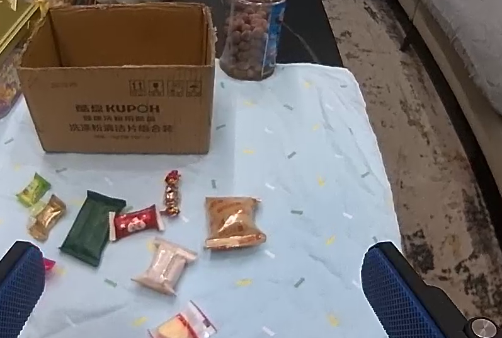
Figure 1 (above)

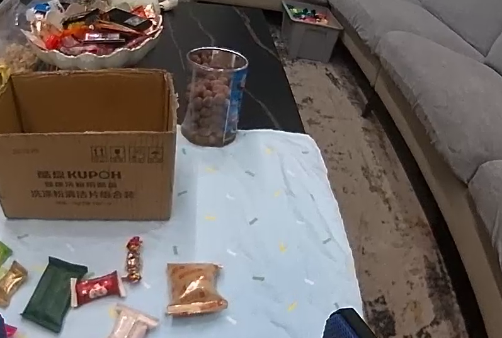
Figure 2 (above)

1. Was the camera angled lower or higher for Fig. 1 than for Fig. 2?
lower
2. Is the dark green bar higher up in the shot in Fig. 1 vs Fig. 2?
yes
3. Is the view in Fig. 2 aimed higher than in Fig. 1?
yes
